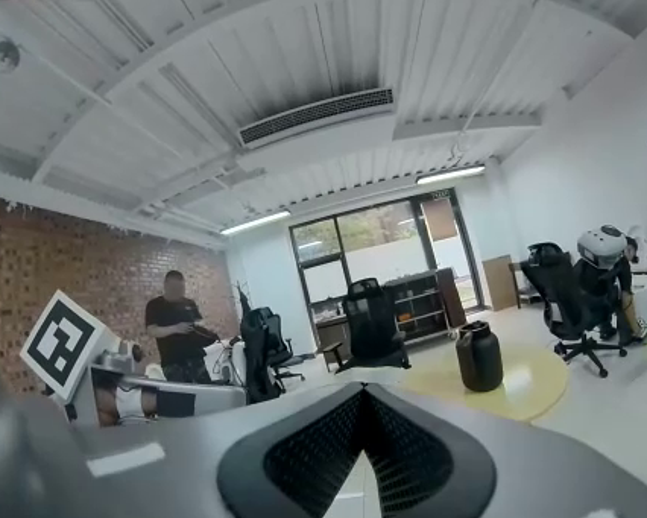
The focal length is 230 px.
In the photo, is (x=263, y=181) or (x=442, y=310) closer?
(x=442, y=310)

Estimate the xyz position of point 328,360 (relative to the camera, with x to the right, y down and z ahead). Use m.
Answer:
(0.045, 1.480, 3.171)

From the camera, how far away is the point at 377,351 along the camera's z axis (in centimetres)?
183.4

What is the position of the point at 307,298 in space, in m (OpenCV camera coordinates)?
(-0.326, 0.778, 4.554)

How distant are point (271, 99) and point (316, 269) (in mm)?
3155

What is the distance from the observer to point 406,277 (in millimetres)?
3193

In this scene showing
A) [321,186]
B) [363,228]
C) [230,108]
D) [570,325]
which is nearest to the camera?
[570,325]

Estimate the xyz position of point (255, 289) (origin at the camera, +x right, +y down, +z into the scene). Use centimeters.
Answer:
(-135.3, 58.8, 457.4)

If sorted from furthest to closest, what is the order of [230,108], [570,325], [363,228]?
[363,228], [230,108], [570,325]

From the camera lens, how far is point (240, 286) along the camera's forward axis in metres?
4.598

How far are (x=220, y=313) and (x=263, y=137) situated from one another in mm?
3194

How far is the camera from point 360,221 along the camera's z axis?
4.555 metres

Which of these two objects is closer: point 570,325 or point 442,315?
point 570,325

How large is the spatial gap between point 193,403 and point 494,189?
4.960 meters

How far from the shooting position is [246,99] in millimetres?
1915

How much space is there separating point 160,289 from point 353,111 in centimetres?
321.7

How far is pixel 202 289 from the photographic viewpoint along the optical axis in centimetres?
383.1

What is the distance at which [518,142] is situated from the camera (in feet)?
9.194

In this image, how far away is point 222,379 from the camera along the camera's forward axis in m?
1.736

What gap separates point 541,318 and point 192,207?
216.42 inches

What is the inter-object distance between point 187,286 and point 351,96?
344.4 cm

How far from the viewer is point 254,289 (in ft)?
15.023

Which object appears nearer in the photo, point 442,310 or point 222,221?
point 442,310
